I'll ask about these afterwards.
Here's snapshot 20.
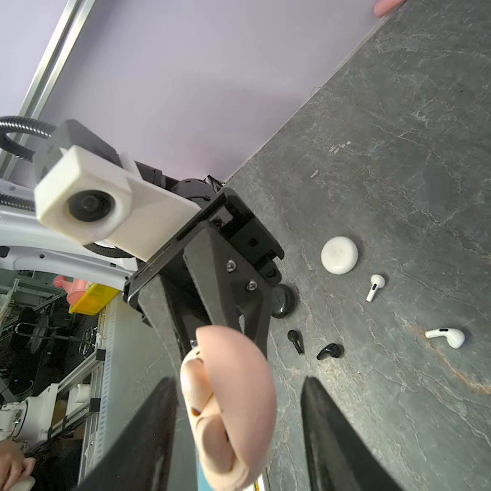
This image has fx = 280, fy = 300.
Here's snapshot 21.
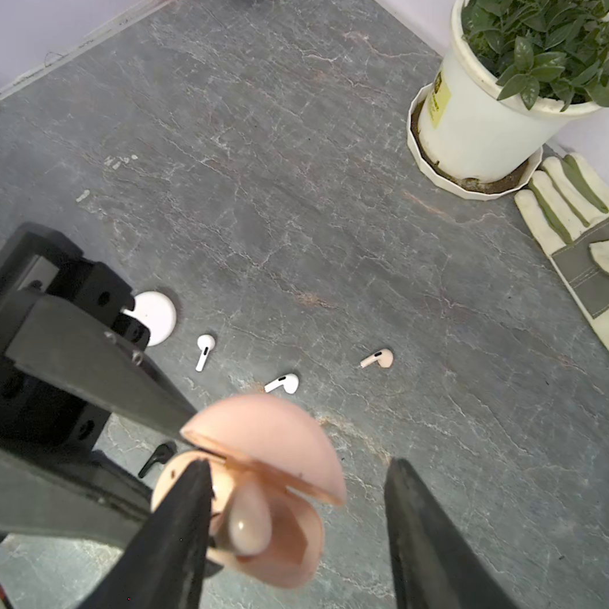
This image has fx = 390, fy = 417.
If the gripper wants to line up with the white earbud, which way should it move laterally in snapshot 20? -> Right.
